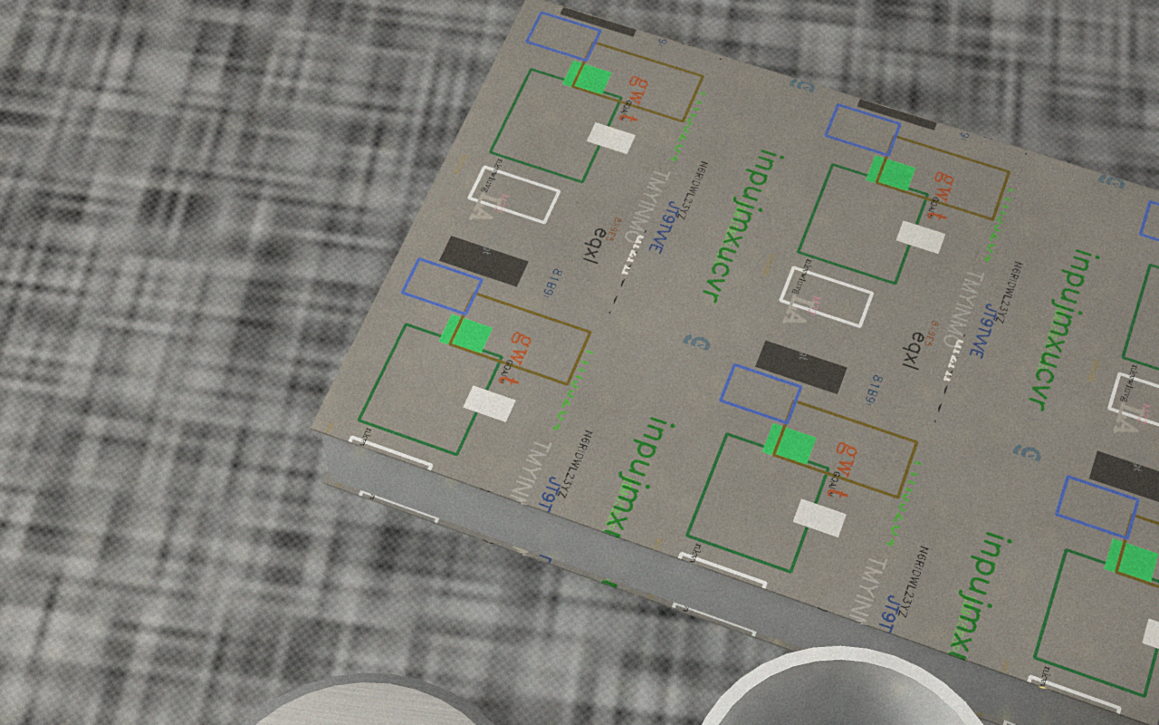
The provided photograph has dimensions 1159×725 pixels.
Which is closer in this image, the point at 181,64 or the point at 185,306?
the point at 185,306

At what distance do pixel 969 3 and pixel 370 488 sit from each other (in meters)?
0.249

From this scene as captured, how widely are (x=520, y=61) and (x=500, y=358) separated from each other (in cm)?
9.9

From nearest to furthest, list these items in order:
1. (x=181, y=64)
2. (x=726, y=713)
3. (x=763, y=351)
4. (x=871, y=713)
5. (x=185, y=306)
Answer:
1. (x=726, y=713)
2. (x=871, y=713)
3. (x=763, y=351)
4. (x=185, y=306)
5. (x=181, y=64)

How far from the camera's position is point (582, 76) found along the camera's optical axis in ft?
1.977

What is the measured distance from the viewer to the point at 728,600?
54.4 cm

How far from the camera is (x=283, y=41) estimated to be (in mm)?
650

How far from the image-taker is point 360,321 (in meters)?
0.601

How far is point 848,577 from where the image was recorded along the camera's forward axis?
0.527m

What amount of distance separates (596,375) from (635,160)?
0.070 metres

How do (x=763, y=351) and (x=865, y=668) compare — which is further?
(x=763, y=351)

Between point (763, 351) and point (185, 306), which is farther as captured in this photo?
point (185, 306)

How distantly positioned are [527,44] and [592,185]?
0.172 ft

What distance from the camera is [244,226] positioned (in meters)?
0.617

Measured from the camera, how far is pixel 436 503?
562mm

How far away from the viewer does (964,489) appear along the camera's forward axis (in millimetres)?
540

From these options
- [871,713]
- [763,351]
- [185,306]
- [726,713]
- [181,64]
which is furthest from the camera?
[181,64]

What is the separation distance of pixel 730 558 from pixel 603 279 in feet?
0.290

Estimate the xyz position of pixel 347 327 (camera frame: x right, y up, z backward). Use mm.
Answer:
(-67, 10, -600)

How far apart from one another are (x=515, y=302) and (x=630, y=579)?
0.265ft

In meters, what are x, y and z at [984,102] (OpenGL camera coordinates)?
(0.124, 0.079, -0.641)

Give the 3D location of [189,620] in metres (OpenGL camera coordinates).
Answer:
(-0.104, -0.069, -0.556)

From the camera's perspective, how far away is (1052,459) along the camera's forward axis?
544 millimetres
